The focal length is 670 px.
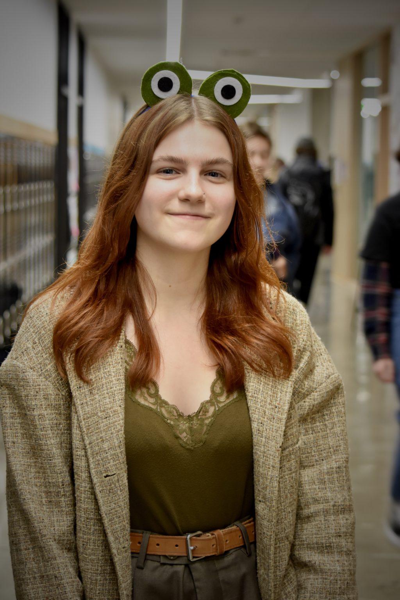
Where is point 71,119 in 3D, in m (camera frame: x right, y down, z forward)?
(-1.73, -2.42, 8.96)

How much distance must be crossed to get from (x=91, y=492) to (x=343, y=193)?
10.2 m

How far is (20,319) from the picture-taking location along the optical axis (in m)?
3.76

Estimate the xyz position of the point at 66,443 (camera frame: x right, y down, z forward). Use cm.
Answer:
(-27, 29, 134)

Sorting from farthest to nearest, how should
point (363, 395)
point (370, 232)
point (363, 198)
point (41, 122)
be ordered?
point (363, 198)
point (41, 122)
point (363, 395)
point (370, 232)

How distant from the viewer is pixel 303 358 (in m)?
1.45

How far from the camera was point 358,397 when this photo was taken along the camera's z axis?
4.95 m

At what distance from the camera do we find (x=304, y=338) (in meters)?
1.47

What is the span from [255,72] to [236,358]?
11898mm

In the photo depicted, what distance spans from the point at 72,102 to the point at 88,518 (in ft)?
27.8

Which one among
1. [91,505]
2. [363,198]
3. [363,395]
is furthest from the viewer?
[363,198]

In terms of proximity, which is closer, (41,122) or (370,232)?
(370,232)

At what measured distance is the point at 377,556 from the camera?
2.86m

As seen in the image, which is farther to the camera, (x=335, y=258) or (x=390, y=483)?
(x=335, y=258)

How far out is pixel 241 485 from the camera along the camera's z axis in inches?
54.7

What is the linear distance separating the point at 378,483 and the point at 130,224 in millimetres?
2645

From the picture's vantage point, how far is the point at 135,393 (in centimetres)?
136

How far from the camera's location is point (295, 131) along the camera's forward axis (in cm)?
1730

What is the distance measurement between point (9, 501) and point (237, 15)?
746 centimetres

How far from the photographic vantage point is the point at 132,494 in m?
1.35

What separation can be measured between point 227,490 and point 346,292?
8824 millimetres

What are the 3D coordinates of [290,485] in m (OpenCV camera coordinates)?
(0.19, 0.39, 1.39)

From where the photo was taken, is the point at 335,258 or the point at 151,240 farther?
the point at 335,258
